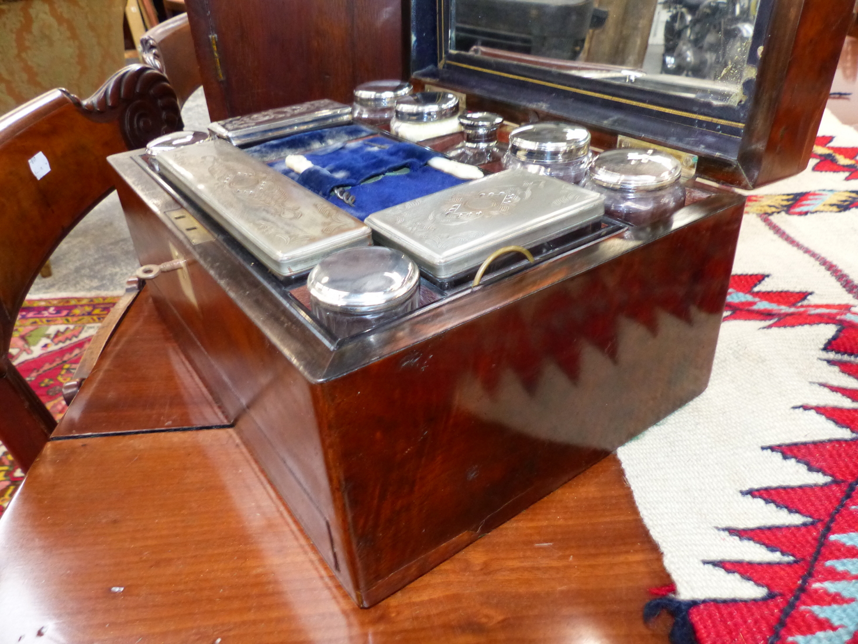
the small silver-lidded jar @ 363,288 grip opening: 51mm
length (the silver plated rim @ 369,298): 49mm
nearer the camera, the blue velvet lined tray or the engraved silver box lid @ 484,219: the engraved silver box lid
